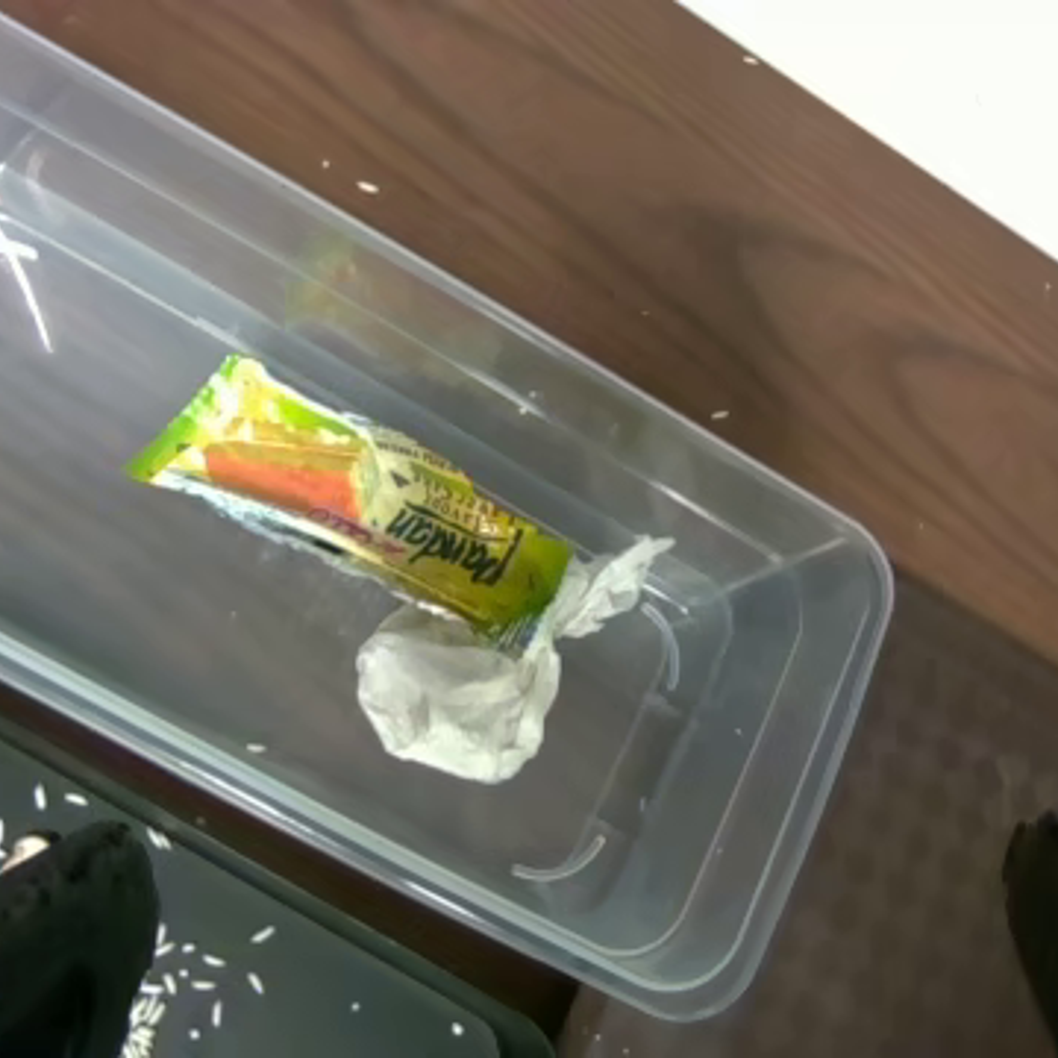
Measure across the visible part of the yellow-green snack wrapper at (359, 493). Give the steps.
Real size ≈ 13.4 cm
Opposite edges: (182, 412), (559, 586)
Size in pixels = √((559 − 182)² + (586 − 412)²) = 415 px
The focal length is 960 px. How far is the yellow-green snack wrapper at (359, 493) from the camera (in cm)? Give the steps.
Distance = focal length × real size / size in pixels = 960 × 13.4 / 415 = 31.0 cm
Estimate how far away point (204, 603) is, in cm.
30.3
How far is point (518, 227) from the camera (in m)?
0.377
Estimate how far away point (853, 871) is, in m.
0.338
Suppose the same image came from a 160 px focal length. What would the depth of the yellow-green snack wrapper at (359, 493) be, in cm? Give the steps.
Distance = focal length × real size / size in pixels = 160 × 13.4 / 415 = 5.2 cm
